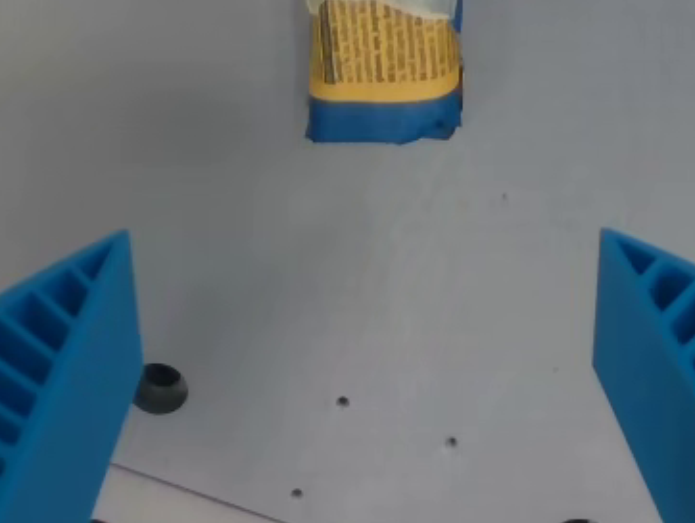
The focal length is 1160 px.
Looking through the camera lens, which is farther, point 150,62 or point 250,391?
point 250,391

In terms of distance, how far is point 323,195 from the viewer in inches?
12.42

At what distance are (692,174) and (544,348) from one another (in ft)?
0.214

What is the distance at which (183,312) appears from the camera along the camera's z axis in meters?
0.331

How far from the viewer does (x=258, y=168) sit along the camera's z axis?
0.312 metres

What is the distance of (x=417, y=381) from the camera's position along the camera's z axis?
341 millimetres

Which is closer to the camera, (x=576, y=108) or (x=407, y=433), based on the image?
(x=576, y=108)

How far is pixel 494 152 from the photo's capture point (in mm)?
309

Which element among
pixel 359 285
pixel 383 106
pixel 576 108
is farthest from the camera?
pixel 359 285

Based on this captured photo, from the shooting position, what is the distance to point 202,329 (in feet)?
1.095

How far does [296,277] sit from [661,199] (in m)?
0.103

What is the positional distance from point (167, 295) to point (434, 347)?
0.078 meters

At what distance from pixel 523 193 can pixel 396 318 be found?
0.052m

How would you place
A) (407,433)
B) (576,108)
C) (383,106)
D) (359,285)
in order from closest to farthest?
(383,106)
(576,108)
(359,285)
(407,433)

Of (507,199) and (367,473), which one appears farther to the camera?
(367,473)

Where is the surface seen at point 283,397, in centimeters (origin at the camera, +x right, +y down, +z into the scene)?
(-1.9, 4.0, 34.4)

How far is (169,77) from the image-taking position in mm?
301

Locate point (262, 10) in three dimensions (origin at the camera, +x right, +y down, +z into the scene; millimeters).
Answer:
(-22, -63, 293)

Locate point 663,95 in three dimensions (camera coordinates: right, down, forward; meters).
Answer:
(0.082, -0.043, 0.301)

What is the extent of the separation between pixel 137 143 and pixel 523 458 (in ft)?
0.488

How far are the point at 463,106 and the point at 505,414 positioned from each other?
0.335 feet

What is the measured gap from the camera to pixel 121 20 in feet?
0.967

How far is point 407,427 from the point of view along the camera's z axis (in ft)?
1.141
